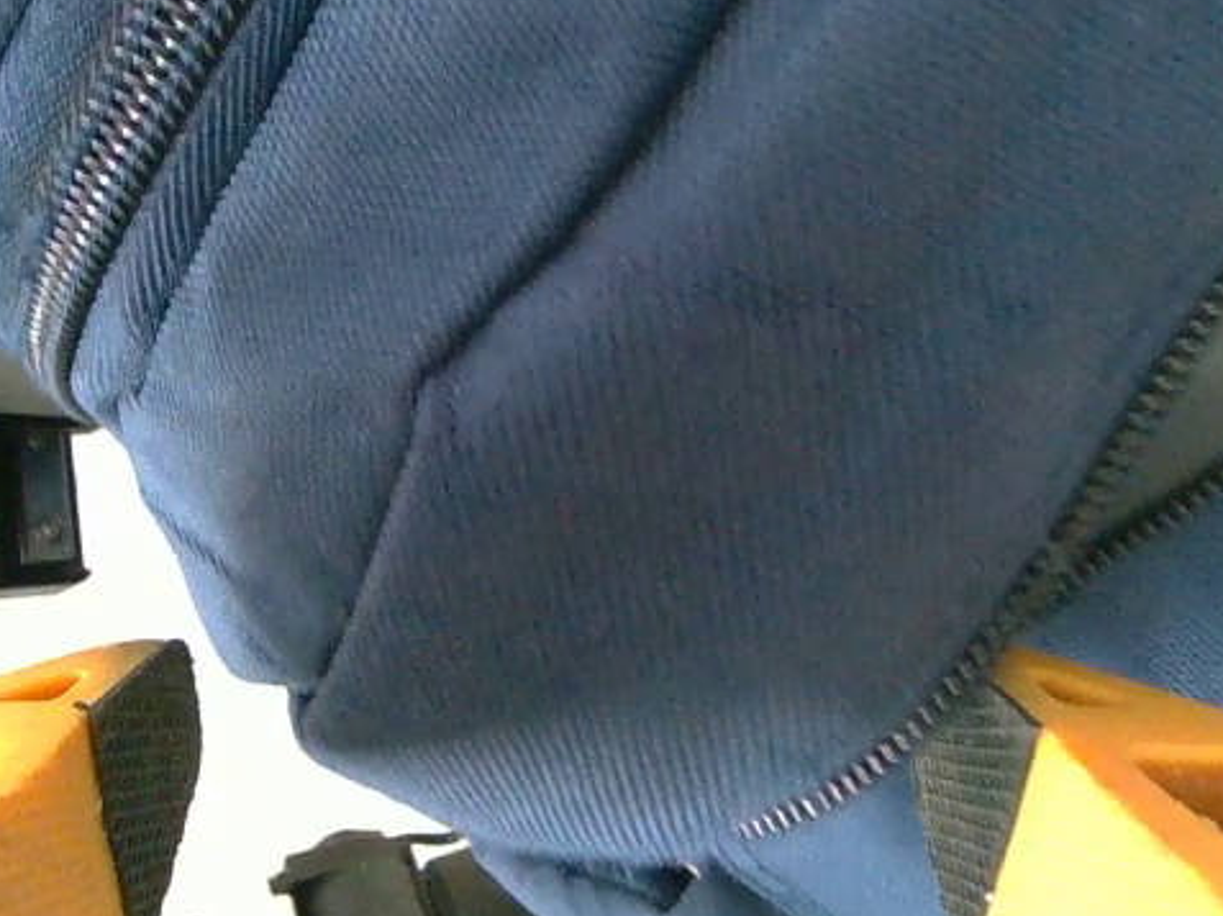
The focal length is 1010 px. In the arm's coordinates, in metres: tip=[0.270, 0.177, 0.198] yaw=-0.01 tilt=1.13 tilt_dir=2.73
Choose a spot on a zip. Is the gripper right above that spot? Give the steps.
Zip: pixel (1042, 573)
Where the gripper would land: (555, 686)
Error right in the picture ≈ 0.027 m
Error up in the picture ≈ 0.015 m
Picture right, in the arm's axes = (cos(yaw), sin(yaw)) = (cos(-0.01), sin(-0.01)) = (1.000, -0.010)
Picture up, in the arm's axes = (-sin(yaw), cos(yaw)) = (0.010, 1.000)
Move = error right * picture right + error up * picture up = 0.027 * (1.000, -0.010) + 0.015 * (0.010, 1.000) = (0.027, 0.015) m
Target = tip + move = (0.270, 0.177) + (0.027, 0.015) = (0.297, 0.192) m
Distance to move = sqrt(0.027^2 + 0.015^2) = 0.031 m
Lined up (within 0.02 m)? 0.031 >= 0.02, so no
